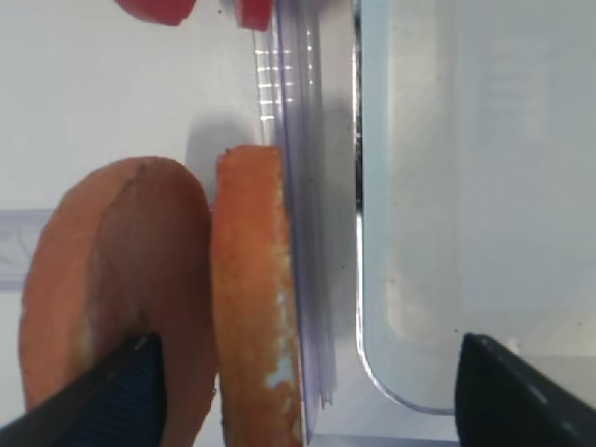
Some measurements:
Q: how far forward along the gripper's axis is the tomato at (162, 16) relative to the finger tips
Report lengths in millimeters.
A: About 35 mm.
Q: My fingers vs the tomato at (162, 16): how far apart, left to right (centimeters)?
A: Left: 3.5 cm.
